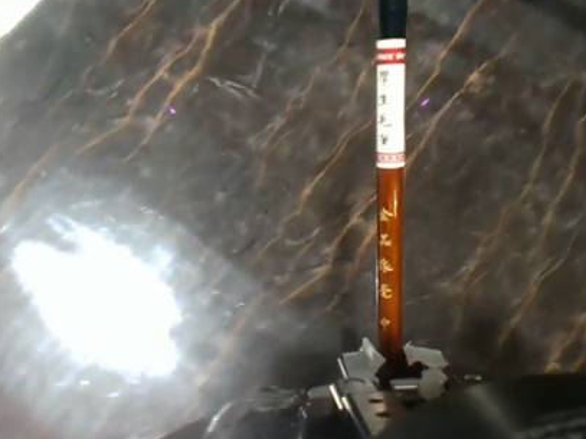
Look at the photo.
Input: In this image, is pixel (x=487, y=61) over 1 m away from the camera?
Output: No.
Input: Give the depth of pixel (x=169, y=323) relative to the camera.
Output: 37 cm.
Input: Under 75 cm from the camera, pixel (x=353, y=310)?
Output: Yes.
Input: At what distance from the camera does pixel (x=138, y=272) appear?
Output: 37 cm.
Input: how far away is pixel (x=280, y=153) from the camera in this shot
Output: 40 cm.
